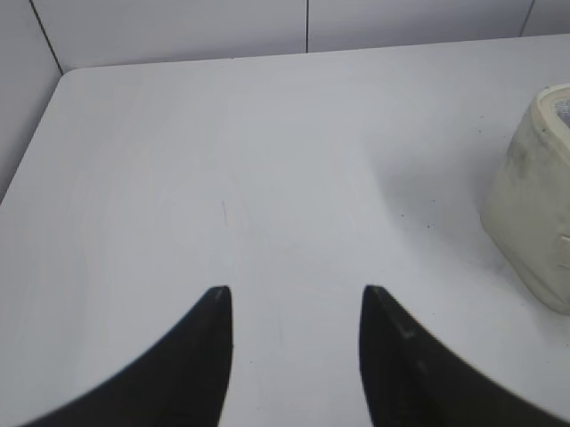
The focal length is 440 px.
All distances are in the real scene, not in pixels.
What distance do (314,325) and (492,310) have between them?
0.513 ft

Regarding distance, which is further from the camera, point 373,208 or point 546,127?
point 373,208

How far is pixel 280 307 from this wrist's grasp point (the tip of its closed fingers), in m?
0.280

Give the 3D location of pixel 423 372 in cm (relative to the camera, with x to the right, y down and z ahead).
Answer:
(2.4, 3.0, 7.7)

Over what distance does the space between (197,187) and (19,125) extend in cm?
27.6

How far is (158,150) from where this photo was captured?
1.792 feet

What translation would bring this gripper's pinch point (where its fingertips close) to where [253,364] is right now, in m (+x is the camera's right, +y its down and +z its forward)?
(-0.028, 0.103, 0.238)

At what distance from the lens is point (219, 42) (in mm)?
721

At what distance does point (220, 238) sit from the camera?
448mm

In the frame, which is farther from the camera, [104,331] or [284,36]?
[284,36]

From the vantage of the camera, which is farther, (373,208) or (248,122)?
(248,122)

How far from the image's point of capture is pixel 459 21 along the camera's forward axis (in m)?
0.760

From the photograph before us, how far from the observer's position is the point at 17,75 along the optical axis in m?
0.587

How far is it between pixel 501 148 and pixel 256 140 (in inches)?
11.85

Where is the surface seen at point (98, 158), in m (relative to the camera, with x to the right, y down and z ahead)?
(-0.228, -0.049, 0.539)

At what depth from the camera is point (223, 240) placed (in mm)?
447

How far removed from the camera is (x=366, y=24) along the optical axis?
0.738m

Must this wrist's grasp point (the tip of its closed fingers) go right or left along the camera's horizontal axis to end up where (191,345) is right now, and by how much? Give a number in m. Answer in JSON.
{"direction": "left", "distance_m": 0.021}

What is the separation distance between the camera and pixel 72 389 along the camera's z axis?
1.142 feet

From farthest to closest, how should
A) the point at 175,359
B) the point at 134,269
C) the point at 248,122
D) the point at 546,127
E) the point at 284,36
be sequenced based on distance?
the point at 284,36, the point at 248,122, the point at 134,269, the point at 546,127, the point at 175,359

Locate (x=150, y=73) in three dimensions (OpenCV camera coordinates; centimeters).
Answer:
(-20.6, -19.2, 67.4)

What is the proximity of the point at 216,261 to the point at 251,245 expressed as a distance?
3.8cm

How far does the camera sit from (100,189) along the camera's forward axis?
501 millimetres

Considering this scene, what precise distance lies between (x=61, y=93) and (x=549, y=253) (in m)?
0.639

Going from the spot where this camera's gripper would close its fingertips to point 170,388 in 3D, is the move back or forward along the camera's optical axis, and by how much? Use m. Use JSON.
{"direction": "back", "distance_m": 0.049}

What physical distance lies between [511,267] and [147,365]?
0.417 meters

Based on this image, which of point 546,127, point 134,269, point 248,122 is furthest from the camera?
point 248,122
